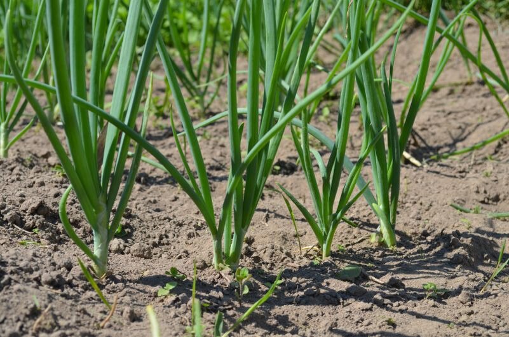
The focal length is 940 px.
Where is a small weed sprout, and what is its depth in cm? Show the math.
Position in the image: (241, 283)
Edge pixels: (240, 305), (243, 267)
Apparent size = √((243 − 240)² + (305 − 267)²) = 38 px
True size ≈ 4.5 cm
Depth = focal length × true size / apparent size = 940 × 4.5 / 38 = 111.3 cm
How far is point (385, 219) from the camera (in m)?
1.25
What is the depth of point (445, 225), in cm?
137.3
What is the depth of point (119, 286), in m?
1.10
